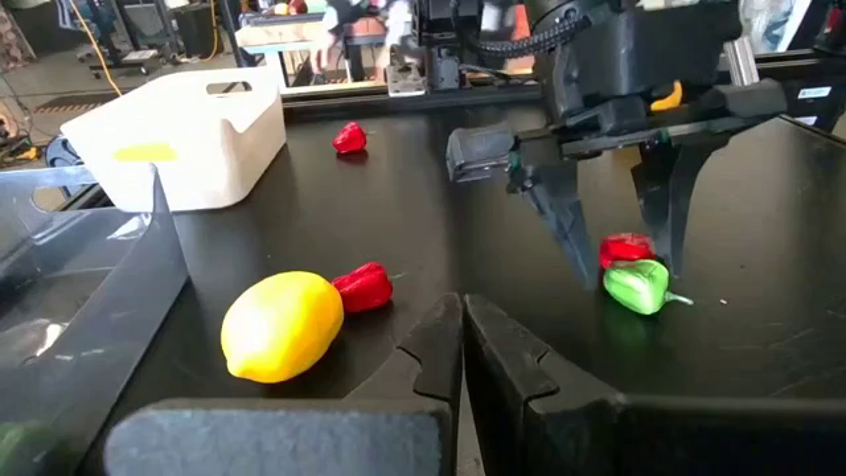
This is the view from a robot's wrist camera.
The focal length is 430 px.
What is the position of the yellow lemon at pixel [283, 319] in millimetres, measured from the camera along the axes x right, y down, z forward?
-67, 36, 201
